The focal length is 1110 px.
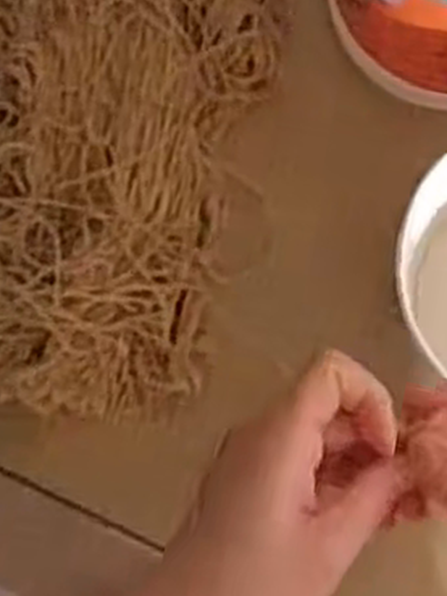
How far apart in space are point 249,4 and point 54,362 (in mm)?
240

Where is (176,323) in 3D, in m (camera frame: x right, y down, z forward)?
(-0.027, 0.014, 0.655)

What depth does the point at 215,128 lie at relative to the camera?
0.663 meters

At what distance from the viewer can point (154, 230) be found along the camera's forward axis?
635mm

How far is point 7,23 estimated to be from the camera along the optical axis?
64.7 cm

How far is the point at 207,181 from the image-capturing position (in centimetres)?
66.6

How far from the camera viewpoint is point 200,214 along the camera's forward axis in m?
0.663

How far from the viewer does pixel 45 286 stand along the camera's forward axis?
61.5 centimetres

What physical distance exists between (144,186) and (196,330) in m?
0.093

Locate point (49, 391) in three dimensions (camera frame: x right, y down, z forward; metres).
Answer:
(-0.097, 0.051, 0.645)

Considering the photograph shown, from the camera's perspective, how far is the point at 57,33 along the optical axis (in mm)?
642

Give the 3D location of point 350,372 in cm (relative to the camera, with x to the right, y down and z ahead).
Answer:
(4.7, 2.7, 41.6)

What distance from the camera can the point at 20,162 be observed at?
63.1 centimetres

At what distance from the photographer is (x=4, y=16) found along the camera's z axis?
2.130 ft

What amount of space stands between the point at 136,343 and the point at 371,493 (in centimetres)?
25.8

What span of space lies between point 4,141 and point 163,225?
0.335 ft
